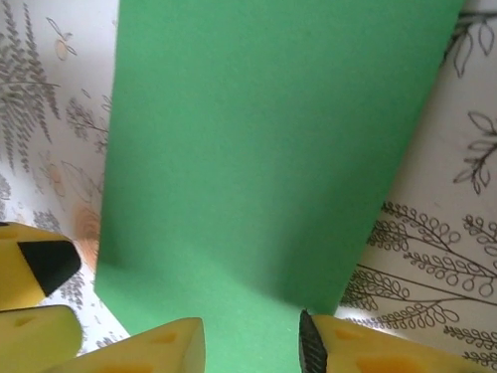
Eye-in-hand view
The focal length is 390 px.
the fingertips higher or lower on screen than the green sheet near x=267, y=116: lower
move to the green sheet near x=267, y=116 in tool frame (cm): 0.3 right, 4.7 up, 2.3 forward
